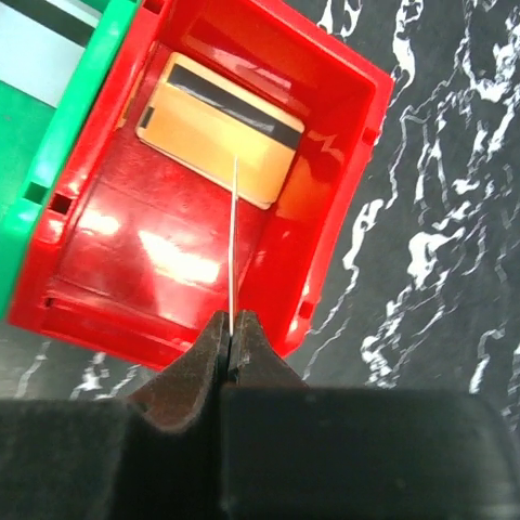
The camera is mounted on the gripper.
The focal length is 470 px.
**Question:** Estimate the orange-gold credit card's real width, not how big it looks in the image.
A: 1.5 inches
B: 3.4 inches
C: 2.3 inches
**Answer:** C

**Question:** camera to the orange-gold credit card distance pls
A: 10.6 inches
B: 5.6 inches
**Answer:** A

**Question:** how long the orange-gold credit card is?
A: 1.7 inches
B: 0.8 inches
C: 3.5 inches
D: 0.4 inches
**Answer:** C

